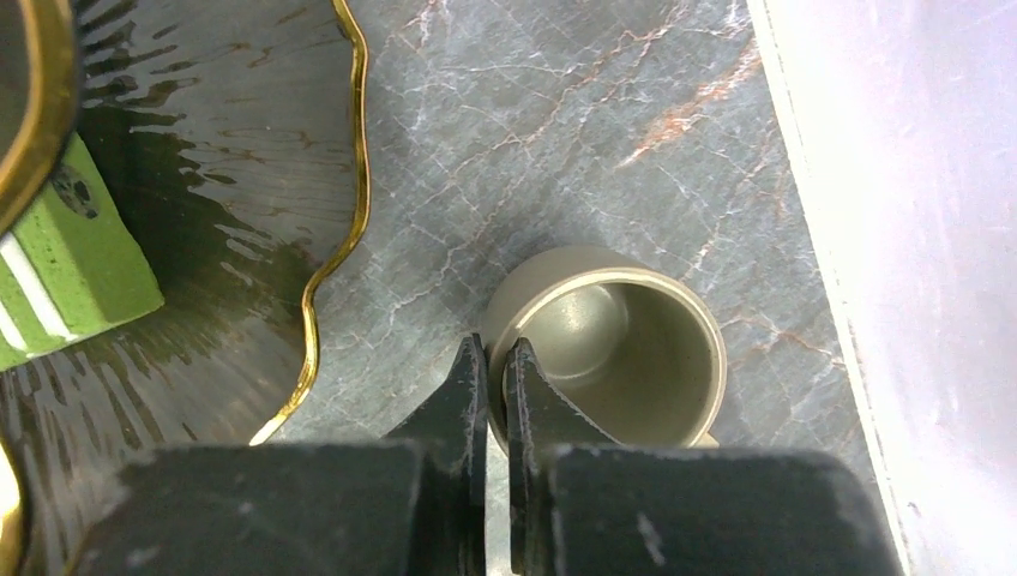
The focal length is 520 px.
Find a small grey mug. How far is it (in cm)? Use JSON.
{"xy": [619, 327], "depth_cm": 17.8}
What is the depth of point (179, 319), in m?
0.149
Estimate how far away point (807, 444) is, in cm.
23.7
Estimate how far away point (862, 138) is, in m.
0.219
